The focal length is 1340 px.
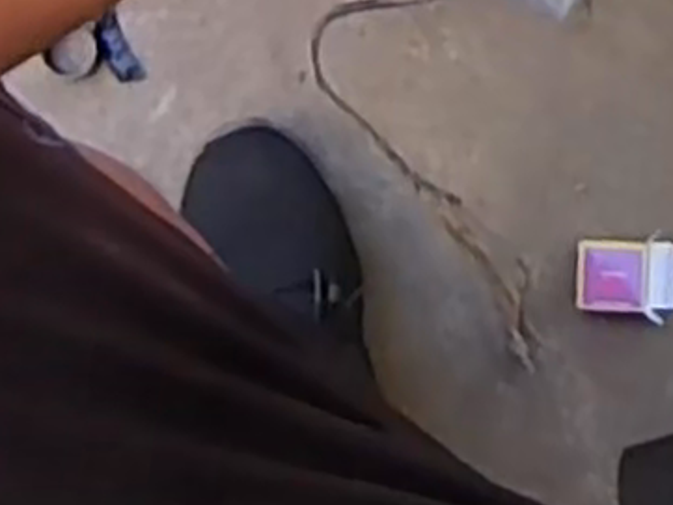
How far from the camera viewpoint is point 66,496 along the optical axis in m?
0.37

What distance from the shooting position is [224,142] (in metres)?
0.75

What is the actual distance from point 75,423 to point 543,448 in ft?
1.44

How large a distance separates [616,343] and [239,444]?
0.40 metres

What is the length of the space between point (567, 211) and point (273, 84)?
0.18 m

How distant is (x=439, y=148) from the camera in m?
0.77

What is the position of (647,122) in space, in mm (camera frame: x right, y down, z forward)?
(177, -74, 749)

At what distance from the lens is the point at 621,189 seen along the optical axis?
75.0 cm

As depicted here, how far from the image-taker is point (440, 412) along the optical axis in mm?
768

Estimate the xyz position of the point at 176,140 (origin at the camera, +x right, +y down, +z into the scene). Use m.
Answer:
(-0.093, -0.065, 0.784)

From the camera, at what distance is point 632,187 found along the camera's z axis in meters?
0.75

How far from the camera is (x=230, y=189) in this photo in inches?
29.62

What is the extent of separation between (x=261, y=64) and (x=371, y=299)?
150mm

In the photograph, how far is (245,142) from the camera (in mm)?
751

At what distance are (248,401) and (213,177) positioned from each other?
375 mm

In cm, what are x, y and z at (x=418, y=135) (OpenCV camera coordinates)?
(4.7, -6.7, 76.6)

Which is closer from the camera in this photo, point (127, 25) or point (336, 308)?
point (336, 308)

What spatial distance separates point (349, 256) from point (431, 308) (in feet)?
0.20

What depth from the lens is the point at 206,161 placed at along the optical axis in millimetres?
755
